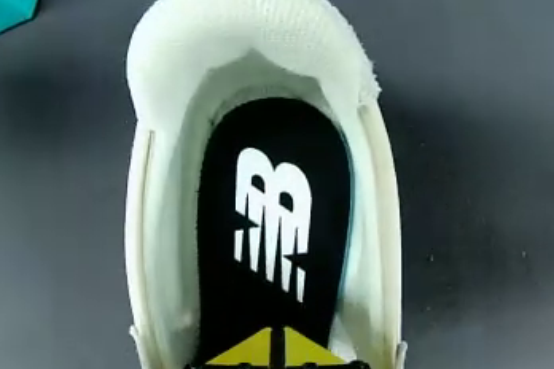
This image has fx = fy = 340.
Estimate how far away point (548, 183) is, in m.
0.16
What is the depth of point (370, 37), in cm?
15.1
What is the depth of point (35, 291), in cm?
18.1
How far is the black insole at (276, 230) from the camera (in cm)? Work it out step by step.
True size ≈ 5.8 cm
Endpoints: (197, 230), (347, 231)
Size in the image = √((347 − 197)² + (231 − 230)²) = 150 px
Distance = focal length × true size ÷ size in the image = 340 × 5.8 ÷ 150 = 13.1 cm
